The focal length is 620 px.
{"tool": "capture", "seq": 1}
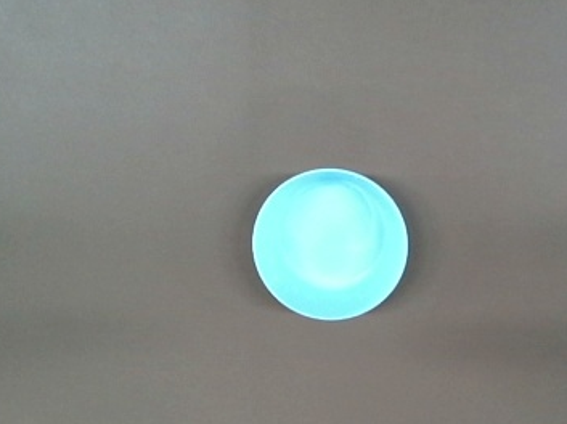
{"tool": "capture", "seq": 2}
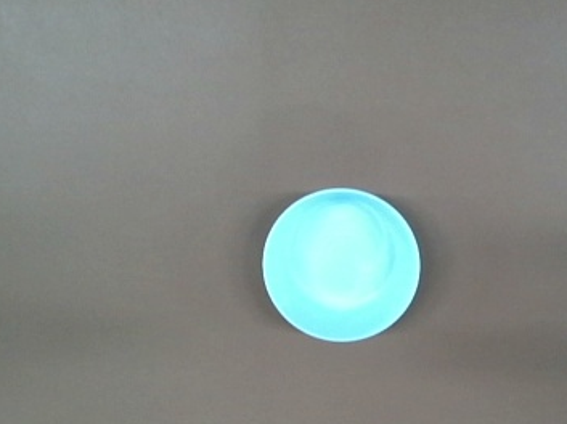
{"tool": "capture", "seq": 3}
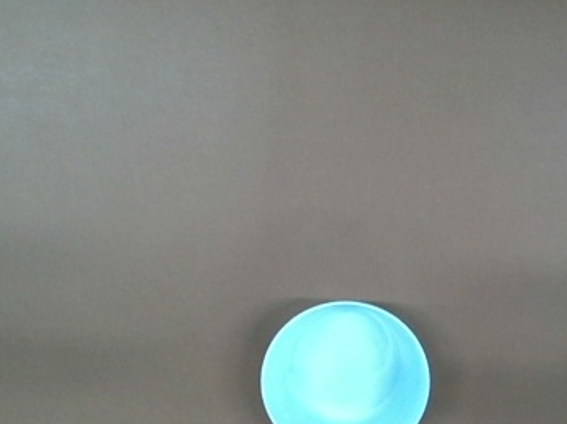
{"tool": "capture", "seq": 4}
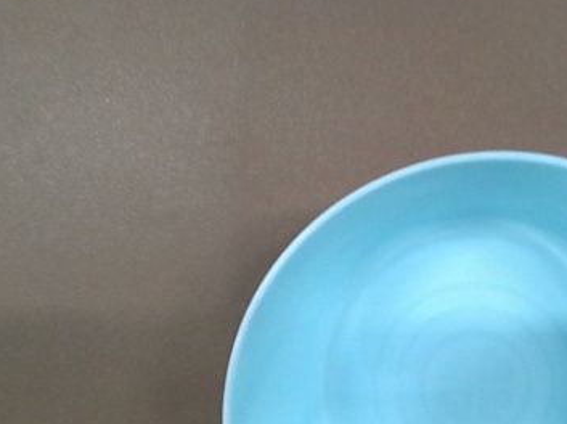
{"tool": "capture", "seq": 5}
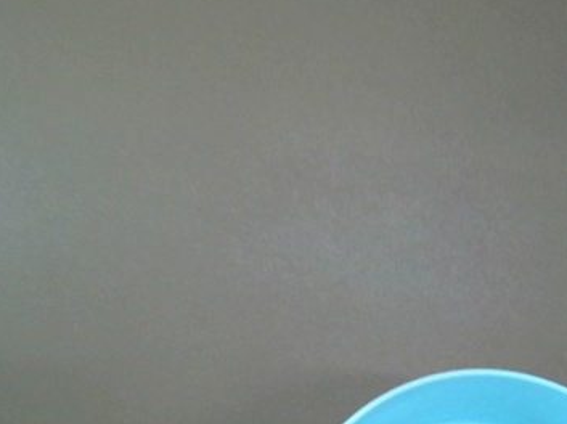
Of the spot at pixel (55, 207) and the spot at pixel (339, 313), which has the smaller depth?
spot at pixel (339, 313)
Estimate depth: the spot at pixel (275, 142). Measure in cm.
27.4
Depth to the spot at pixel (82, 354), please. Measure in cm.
27.7
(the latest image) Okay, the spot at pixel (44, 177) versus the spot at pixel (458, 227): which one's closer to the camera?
spot at pixel (458, 227)
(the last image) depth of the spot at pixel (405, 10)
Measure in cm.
27.2
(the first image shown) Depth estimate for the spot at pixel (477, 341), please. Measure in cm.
52.4
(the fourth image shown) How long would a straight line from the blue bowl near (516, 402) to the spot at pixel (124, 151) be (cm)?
13.6
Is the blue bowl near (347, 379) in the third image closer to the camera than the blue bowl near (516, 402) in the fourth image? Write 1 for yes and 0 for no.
0
